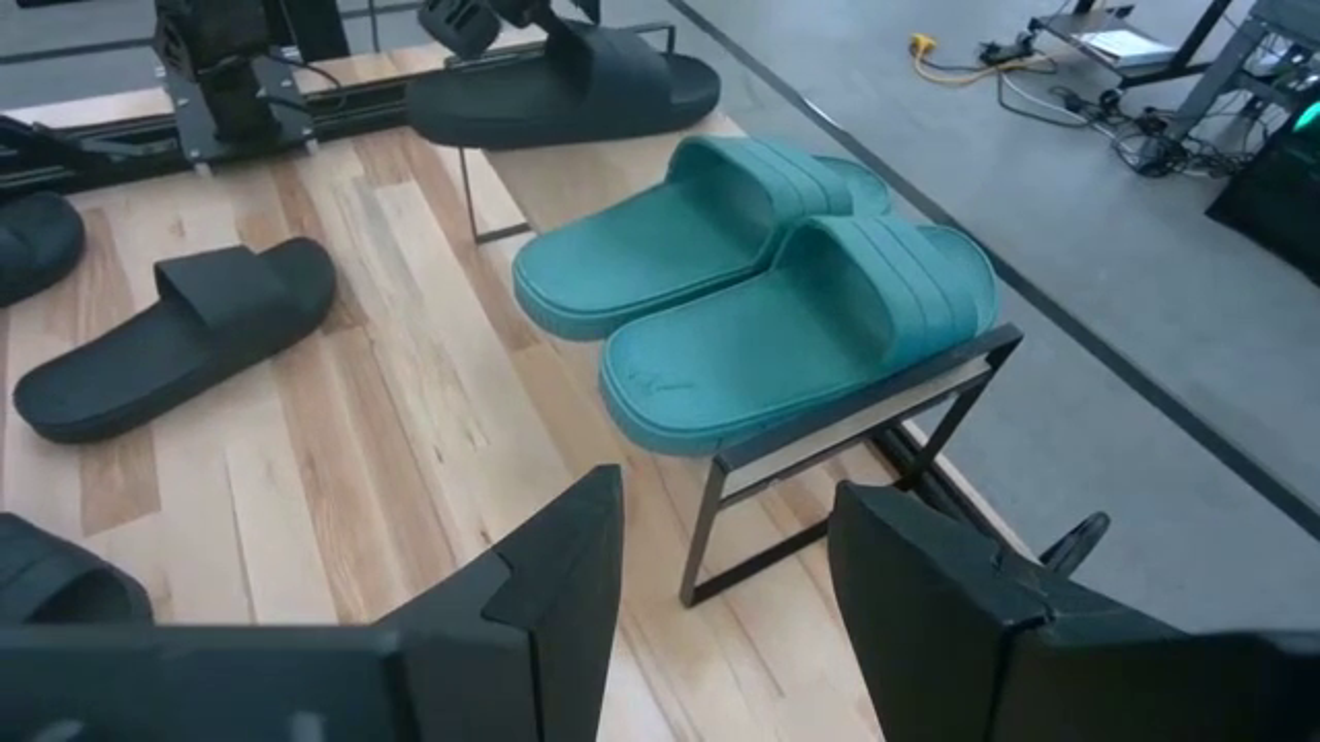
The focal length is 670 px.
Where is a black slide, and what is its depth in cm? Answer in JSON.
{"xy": [244, 299], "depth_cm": 51.6}
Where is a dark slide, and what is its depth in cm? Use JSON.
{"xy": [603, 89], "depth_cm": 49.0}
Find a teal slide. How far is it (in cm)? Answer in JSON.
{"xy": [675, 244], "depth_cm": 41.0}
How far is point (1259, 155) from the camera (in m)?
2.109
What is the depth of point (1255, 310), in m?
1.977
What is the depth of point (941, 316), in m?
0.351
